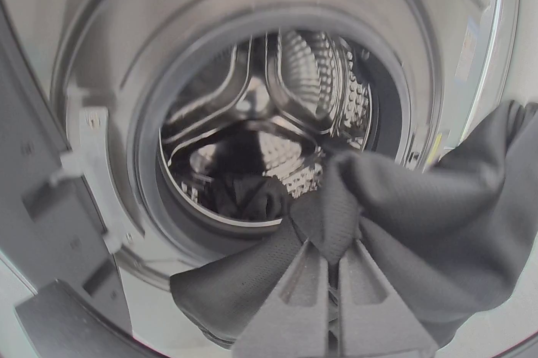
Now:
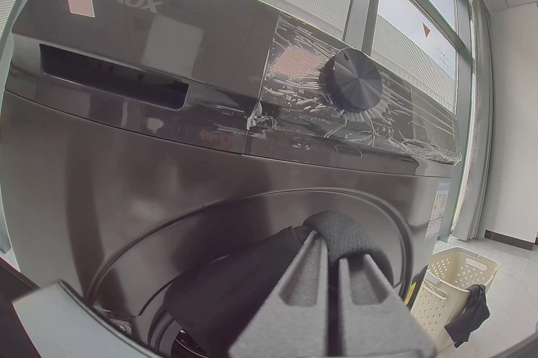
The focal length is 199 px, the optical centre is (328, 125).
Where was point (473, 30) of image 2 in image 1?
out of view
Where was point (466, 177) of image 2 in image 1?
[479, 93]
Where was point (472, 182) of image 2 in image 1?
[485, 99]
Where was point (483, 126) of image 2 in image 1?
[503, 44]
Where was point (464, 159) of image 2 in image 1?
[479, 74]
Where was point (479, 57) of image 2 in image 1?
out of view
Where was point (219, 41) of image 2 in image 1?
out of view
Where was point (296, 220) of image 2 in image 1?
out of view
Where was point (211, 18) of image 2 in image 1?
out of view
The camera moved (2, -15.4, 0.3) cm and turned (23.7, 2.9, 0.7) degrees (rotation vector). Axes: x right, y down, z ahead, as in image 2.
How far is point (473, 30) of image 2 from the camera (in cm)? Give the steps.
In image 1: out of view, so can't triangulate
Depth by eye ≈ 196.7 cm
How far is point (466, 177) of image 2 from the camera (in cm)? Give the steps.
In image 1: (479, 93)
Lens distortion: too large to triangulate
Depth by eye ≈ 180.0 cm
